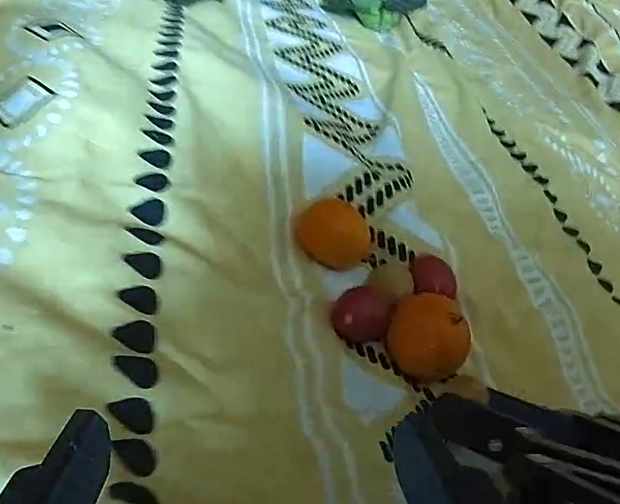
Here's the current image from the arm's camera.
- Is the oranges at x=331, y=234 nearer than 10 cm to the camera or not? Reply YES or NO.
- NO.
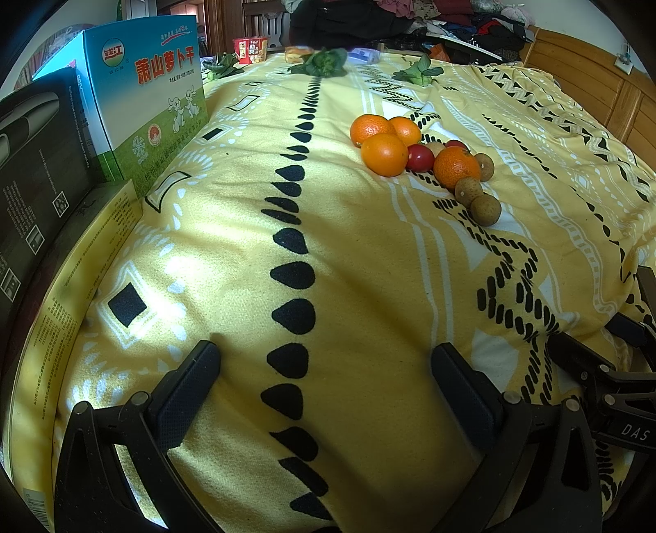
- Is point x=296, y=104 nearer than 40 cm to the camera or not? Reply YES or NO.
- YES.
